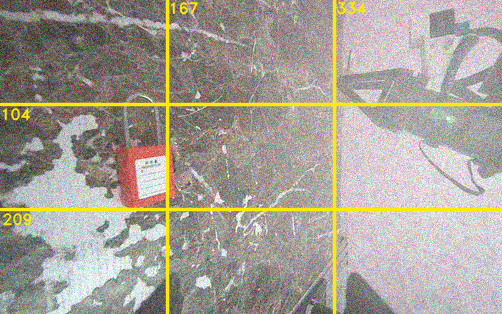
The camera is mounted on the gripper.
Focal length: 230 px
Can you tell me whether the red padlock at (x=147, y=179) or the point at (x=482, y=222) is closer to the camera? I'd say the red padlock at (x=147, y=179).
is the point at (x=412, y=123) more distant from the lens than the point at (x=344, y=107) No.
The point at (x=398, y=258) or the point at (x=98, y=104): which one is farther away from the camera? It would be the point at (x=398, y=258).
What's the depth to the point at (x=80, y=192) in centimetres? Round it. I'd estimate 18 centimetres.
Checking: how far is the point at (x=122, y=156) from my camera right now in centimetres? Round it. Roughly 19 centimetres.
